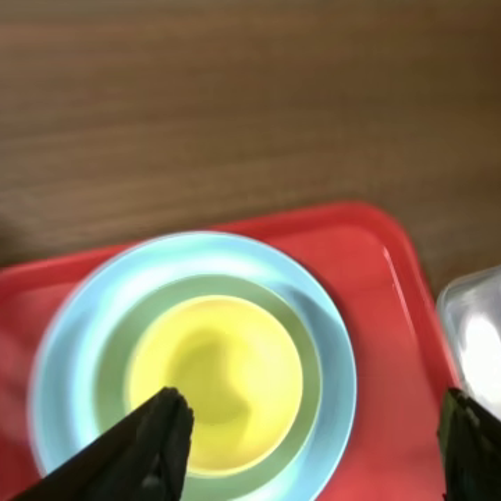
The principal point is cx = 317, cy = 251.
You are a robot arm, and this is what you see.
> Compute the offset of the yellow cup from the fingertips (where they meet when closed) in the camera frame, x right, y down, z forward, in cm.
(-6.2, 3.0, 18.7)
